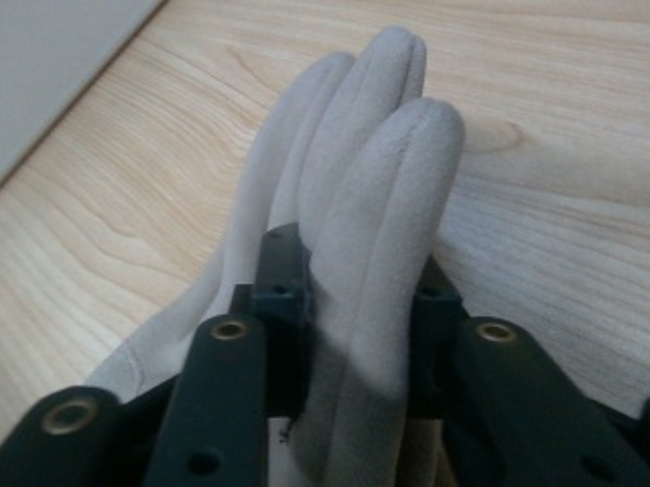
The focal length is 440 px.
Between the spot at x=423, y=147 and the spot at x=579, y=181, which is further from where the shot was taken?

The spot at x=579, y=181

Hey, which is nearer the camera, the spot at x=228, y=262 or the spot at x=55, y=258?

The spot at x=228, y=262

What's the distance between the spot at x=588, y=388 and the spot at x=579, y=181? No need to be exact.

55mm

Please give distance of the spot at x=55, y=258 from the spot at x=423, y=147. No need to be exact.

167mm

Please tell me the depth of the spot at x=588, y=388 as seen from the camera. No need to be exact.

103mm

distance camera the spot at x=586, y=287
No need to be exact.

113mm

